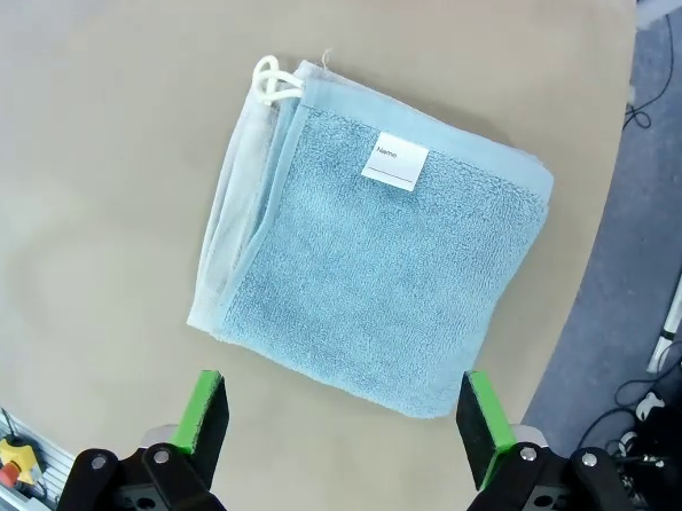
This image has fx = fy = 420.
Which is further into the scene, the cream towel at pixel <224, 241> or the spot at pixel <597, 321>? Farther: the spot at pixel <597, 321>
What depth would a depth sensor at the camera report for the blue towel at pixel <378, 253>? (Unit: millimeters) Close to 255 mm.
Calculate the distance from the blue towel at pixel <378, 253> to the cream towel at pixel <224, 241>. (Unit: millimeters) I'd say 100 mm.
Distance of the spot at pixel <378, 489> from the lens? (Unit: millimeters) Depth: 332 mm.
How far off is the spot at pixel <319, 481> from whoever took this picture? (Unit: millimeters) 337 mm from the camera.
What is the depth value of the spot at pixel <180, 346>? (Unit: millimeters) It's about 327 mm away.
